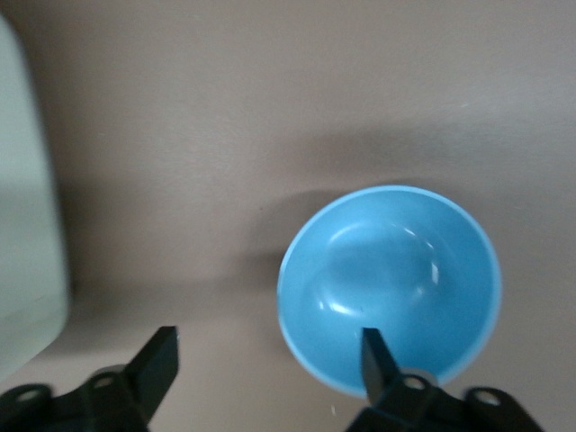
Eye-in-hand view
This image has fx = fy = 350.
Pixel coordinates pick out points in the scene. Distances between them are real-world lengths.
What is the distance between the point at (274, 204) and the point at (375, 302), measured point to point?
Answer:
~102 mm
Tell me if the point at (465, 325) is beyond 540 mm from the camera.
Answer:
nope
Work out how far the point at (375, 302) is from the camera's viewpoint.
Answer:
~254 mm
Would you say the point at (496, 377) lies more than 100 mm from where the camera is?
Answer:
yep
